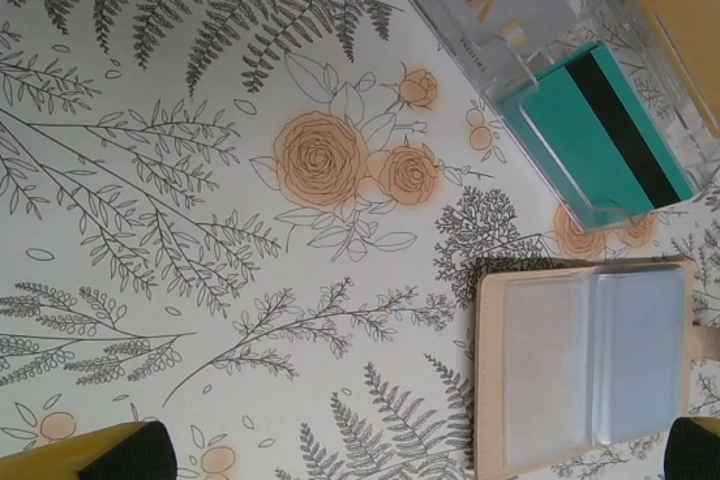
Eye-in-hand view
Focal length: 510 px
Which gripper-frame move puts the fingers right at the teal card? (in millimeters) Just the number. Use signs: + is right and down and forward.
(85, -19, 162)
Tell me the gap between the fingertips and the card holder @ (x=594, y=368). (in millimeters) Just the number.
206
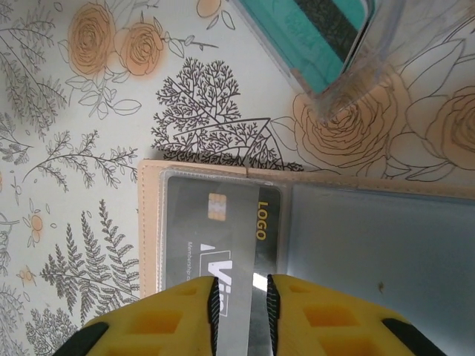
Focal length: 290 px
Which gripper-frame move puts the fingers right at the blue-grey pocket @ (x=371, y=252)? (in millimeters) Just the number. Positive means right and down and forward.
(43, -9, 6)
Tell me the gap between the fingertips and the grey credit card @ (x=215, y=231). (in millimeters) Just the number.
34
